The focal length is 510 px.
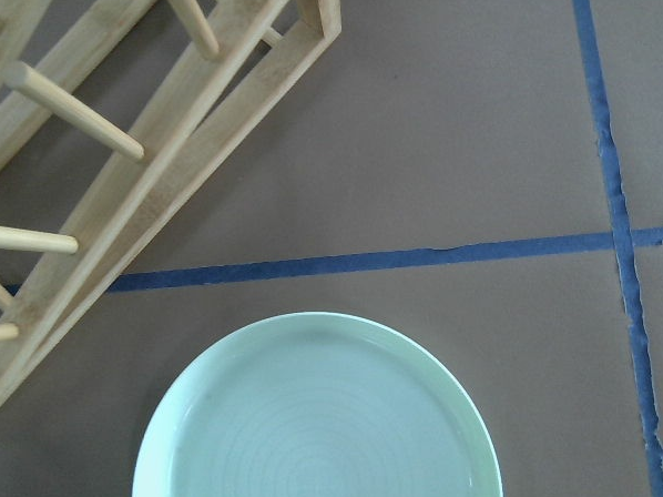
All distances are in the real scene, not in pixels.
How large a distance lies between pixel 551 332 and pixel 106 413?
0.827ft

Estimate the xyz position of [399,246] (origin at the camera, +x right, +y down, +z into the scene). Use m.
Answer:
(0.039, -0.001, 0.291)

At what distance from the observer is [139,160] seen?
0.230 metres

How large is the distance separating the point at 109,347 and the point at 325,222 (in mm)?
144

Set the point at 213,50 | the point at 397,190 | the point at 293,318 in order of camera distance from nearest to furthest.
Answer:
the point at 213,50 < the point at 293,318 < the point at 397,190

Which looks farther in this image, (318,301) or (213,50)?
(318,301)

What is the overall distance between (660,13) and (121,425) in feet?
1.281

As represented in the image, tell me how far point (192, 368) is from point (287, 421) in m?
0.058

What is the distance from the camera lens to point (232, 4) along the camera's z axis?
0.715 feet

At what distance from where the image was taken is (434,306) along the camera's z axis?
0.286 metres

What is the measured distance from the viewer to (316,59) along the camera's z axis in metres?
0.307

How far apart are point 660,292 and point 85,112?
292 millimetres

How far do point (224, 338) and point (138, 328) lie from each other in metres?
0.061

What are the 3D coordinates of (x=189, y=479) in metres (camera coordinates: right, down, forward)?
(-0.076, 0.124, 0.276)

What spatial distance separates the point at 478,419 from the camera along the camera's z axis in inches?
10.23

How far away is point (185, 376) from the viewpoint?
0.269 meters

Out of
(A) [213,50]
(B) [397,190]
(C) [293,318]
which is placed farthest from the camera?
(B) [397,190]

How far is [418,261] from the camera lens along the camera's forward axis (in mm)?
289

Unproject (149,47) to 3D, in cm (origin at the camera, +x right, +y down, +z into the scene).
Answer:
(-11.2, -12.3, 31.5)

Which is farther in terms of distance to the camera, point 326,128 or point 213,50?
point 326,128

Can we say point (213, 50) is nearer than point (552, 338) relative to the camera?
Yes

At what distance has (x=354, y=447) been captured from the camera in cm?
27.3

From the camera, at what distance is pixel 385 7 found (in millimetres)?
309
